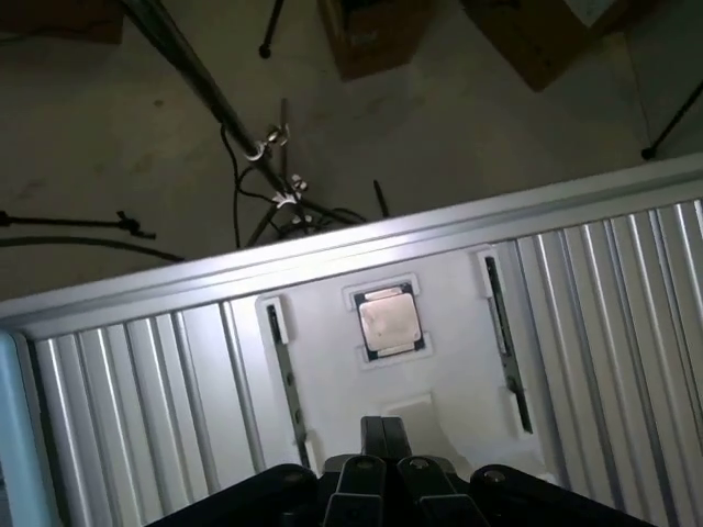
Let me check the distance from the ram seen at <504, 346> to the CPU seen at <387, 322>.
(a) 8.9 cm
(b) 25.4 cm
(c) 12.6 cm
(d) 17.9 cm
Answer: (a) 8.9 cm
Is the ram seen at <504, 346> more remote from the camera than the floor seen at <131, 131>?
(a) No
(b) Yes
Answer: (a) No
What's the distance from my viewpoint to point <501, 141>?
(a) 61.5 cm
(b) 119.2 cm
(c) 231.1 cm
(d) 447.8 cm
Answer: (b) 119.2 cm
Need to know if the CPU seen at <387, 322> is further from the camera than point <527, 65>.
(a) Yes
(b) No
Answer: (b) No
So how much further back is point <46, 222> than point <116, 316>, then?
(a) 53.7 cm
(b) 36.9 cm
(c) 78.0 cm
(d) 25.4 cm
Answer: (c) 78.0 cm
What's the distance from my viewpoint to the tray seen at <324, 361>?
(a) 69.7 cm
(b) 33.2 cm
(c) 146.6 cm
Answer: (b) 33.2 cm
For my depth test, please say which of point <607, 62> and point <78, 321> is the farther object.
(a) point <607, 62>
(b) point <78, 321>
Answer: (a) point <607, 62>
